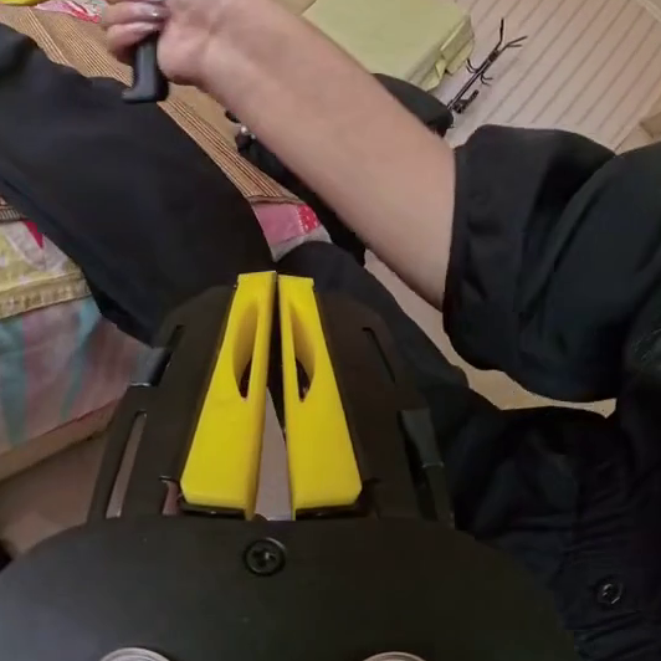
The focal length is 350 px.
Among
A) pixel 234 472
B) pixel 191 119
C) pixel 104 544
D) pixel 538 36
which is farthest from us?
pixel 538 36

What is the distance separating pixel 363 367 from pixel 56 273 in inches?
9.79

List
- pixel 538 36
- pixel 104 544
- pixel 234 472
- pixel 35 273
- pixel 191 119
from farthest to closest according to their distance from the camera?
pixel 538 36 > pixel 191 119 > pixel 35 273 > pixel 234 472 > pixel 104 544

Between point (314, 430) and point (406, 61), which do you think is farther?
point (406, 61)

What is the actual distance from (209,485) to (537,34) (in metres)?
2.768

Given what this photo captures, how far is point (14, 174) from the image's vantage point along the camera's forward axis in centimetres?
17.0

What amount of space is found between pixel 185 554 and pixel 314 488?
28 millimetres

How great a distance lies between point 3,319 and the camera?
17.9 centimetres

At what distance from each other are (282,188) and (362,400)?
541mm

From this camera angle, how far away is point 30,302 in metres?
0.196

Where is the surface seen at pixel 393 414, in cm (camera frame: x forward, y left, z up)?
(8.2, -1.5, -2.0)

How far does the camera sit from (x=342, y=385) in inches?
3.40

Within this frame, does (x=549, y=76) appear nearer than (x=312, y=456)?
No

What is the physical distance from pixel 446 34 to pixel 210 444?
2312mm

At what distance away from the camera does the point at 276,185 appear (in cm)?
53.7

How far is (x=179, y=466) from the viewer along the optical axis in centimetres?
6.5

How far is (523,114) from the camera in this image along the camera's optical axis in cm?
178.8

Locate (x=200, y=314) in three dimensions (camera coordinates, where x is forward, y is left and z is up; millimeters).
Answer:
(97, 37, 4)

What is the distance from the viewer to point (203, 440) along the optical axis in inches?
2.76

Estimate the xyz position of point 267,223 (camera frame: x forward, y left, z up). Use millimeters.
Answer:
(470, 86, 150)

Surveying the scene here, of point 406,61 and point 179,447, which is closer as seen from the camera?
point 179,447

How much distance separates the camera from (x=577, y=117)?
1.681 meters
